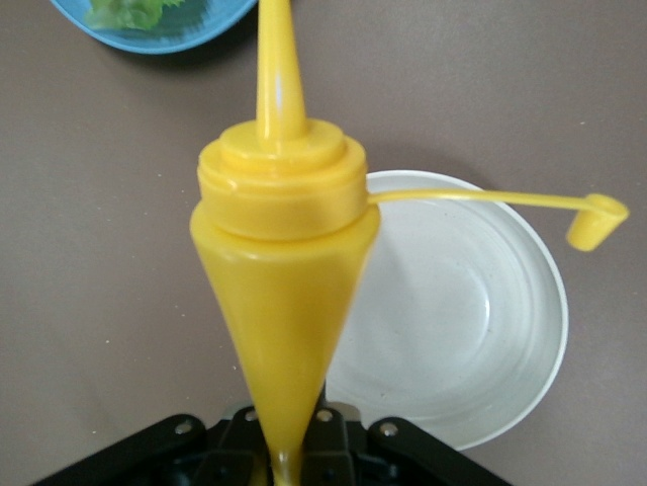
Determine whether the yellow squeeze bottle at 278,263 or the surface at 439,286 is closer to the camera. yellow squeeze bottle at 278,263
How far does the surface at 482,272 lie from the point of view of this shot (mm)? Number only. 250
190 millimeters — is the surface at 51,268 closer than that to the camera? nope
please estimate depth for the surface at 490,24
Measure in mm. Number only. 221
Guess how far the surface at 126,78 is from the lens. Measure in mm. Number only. 284
Say which is nearer to the lens: the surface at 109,48 or the surface at 613,209. surface at 613,209
Based on this photo, what's the distance between the yellow squeeze bottle at 278,263 and the surface at 109,48 (mm)? Number only. 289
